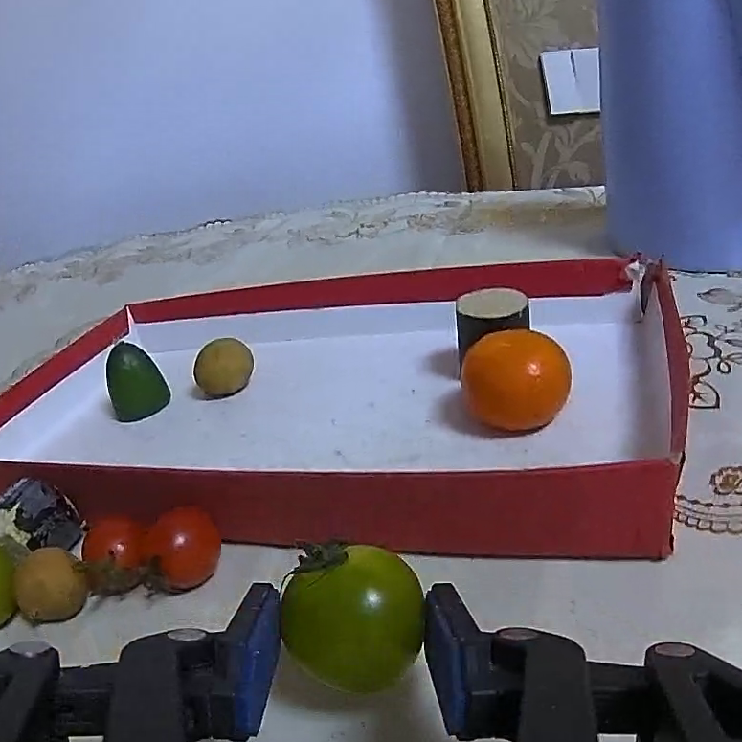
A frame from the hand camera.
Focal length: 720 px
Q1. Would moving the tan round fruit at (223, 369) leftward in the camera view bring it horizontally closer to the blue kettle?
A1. no

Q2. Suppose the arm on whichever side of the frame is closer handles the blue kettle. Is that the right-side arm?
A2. yes

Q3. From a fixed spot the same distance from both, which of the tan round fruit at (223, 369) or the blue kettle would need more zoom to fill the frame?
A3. the tan round fruit

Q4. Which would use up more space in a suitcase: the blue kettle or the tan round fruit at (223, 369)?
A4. the blue kettle

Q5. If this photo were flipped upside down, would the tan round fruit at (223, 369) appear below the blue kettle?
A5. no

